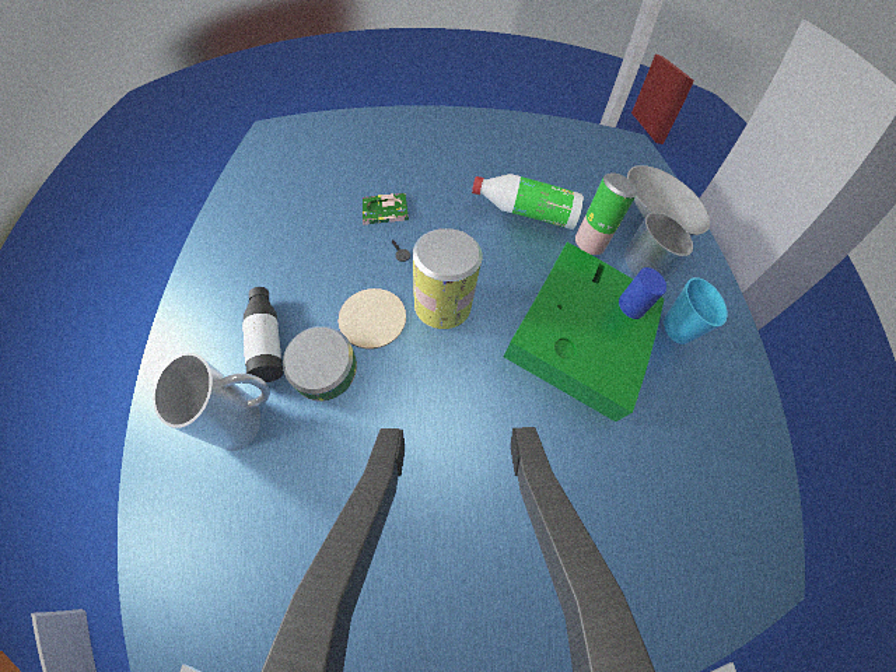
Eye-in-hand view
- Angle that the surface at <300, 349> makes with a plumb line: 90 degrees
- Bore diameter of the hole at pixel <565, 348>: 1 inch
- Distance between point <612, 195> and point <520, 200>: 6 inches
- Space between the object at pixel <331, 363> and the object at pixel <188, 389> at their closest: 1 inch
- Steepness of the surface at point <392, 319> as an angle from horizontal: 0 degrees
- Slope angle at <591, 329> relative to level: 0 degrees
